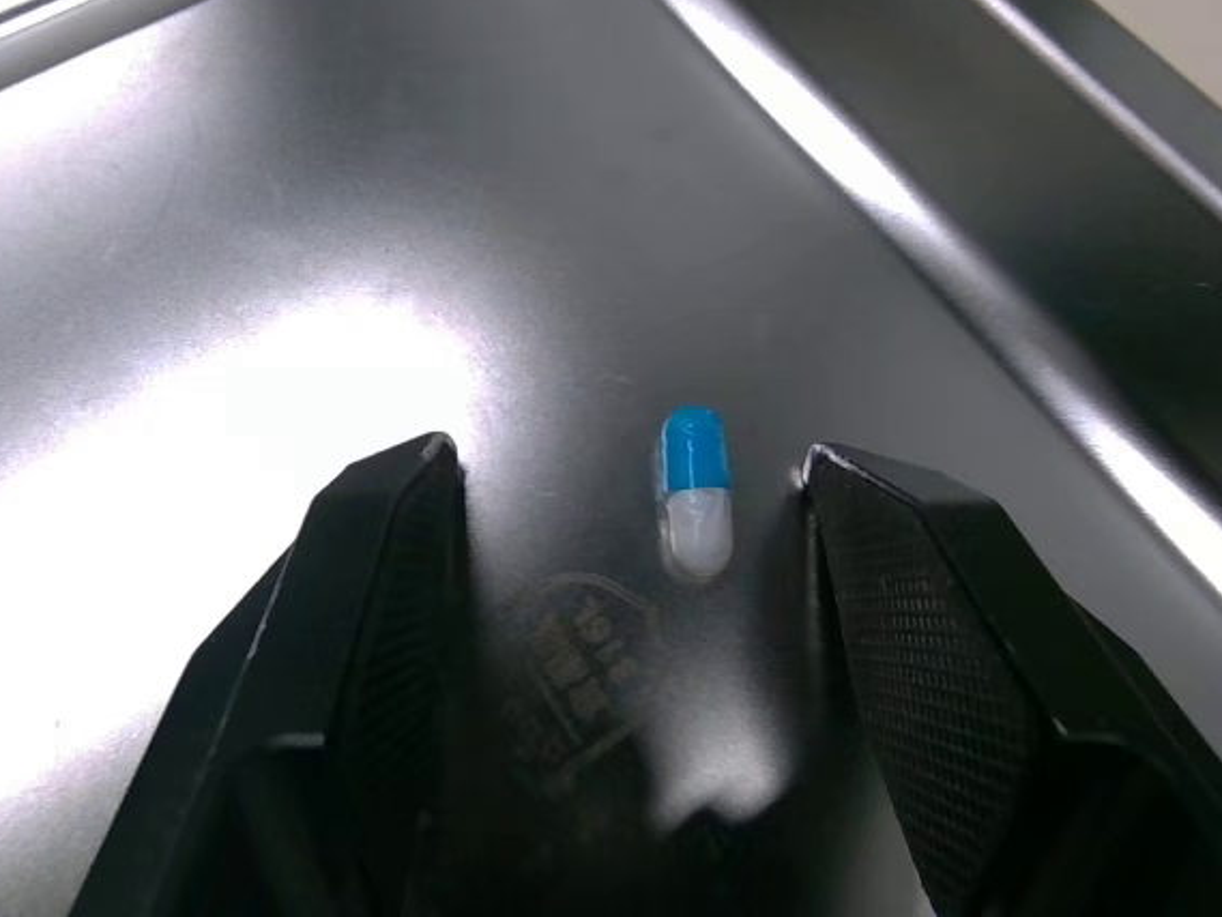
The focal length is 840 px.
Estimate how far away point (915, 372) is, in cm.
11.2
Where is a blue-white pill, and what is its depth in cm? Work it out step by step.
Pixel: (694, 475)
Edges: (691, 406), (702, 578)
Size in the image = sqrt((702 - 691)**2 + (578 - 406)**2) = 172 px
Actual size ~ 2.1 cm
Distance from the camera = focal length * actual size / size in the image = 840 * 2.1 / 172 = 10.3 cm
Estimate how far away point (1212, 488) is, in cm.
10.3
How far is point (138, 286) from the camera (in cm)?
11.1
